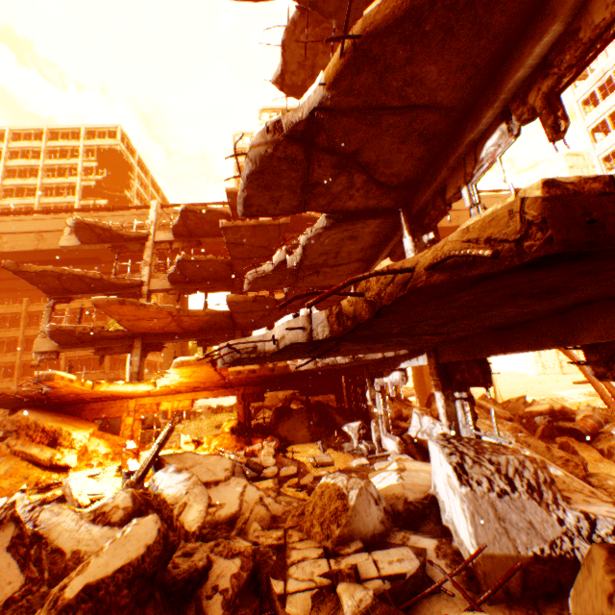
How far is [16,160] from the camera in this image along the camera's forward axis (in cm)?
4281

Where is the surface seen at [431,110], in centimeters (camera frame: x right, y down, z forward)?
(170, -270, 420)

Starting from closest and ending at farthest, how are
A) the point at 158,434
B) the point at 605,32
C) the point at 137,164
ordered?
the point at 605,32, the point at 158,434, the point at 137,164

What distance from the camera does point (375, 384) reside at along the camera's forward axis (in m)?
10.3

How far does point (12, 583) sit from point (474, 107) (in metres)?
7.65

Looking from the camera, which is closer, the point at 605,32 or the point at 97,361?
the point at 605,32

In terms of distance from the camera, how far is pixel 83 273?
1523 cm

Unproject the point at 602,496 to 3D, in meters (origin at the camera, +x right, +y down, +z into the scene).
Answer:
(5.02, 3.22, 5.25)

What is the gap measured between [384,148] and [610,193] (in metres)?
3.99

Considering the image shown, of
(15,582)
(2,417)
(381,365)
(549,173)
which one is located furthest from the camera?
(549,173)

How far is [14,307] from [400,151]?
50351 mm

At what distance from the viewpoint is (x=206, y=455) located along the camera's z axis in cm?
736

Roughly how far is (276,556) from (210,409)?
25.8 metres

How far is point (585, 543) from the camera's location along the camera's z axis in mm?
3260

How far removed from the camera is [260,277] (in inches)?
388

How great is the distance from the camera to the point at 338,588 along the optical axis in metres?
2.86

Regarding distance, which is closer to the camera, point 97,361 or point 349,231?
point 349,231

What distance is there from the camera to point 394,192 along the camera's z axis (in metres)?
5.94

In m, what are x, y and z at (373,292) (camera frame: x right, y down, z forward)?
(0.46, -0.10, 2.16)

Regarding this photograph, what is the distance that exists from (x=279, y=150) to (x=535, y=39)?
313cm

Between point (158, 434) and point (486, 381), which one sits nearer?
point (486, 381)

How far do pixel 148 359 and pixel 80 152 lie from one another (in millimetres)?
31439

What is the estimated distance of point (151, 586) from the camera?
3004 mm
